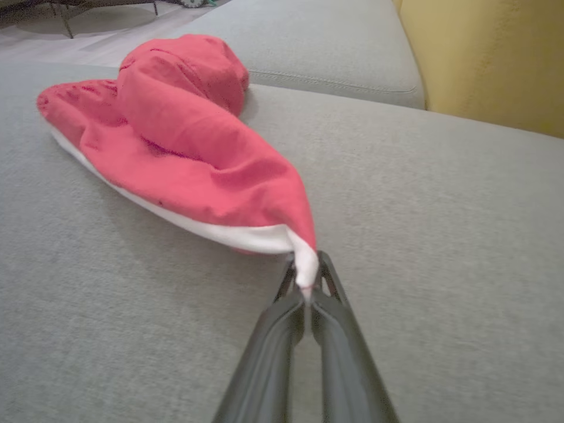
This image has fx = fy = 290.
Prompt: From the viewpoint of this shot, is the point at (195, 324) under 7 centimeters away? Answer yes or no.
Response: no

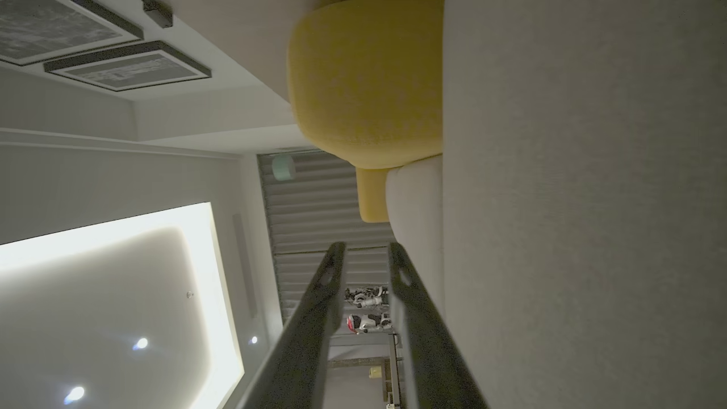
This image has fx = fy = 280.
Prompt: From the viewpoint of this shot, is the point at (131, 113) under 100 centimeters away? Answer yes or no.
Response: no

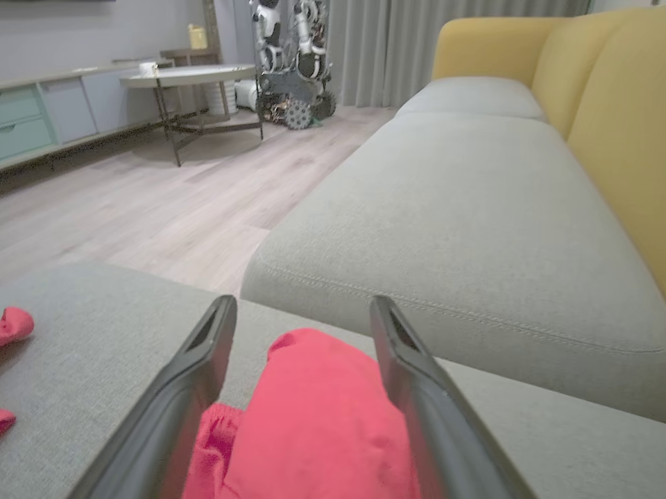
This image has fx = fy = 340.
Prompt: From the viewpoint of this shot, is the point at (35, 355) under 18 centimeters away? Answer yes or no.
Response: no

